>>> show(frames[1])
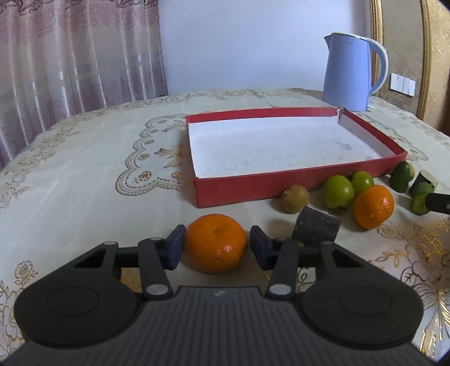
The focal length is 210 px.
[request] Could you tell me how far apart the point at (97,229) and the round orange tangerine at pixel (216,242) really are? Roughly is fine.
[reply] 5 inches.
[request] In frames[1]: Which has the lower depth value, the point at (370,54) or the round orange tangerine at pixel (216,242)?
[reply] The round orange tangerine at pixel (216,242).
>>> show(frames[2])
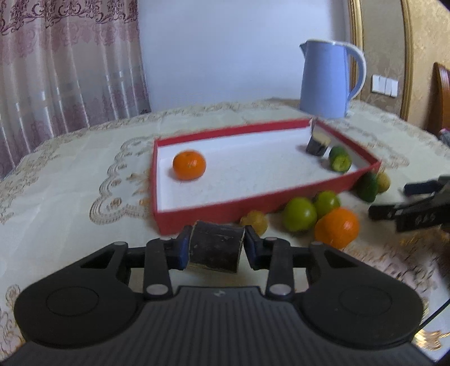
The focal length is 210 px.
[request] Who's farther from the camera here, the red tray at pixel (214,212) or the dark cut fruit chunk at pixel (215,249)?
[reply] The red tray.
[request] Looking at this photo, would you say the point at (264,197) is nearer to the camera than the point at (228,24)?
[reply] Yes.
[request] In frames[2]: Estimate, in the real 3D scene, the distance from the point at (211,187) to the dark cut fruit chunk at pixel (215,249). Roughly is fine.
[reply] 6 inches.
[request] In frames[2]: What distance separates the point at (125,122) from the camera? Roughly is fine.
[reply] 22 inches.
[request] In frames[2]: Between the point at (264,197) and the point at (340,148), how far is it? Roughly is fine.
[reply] 7 inches.
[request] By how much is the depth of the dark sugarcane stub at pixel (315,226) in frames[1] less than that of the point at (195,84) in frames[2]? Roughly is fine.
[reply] 40 inches.
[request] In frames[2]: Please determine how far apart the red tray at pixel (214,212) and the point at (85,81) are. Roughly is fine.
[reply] 38 inches.
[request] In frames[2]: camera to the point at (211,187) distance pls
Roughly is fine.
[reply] 10 inches.
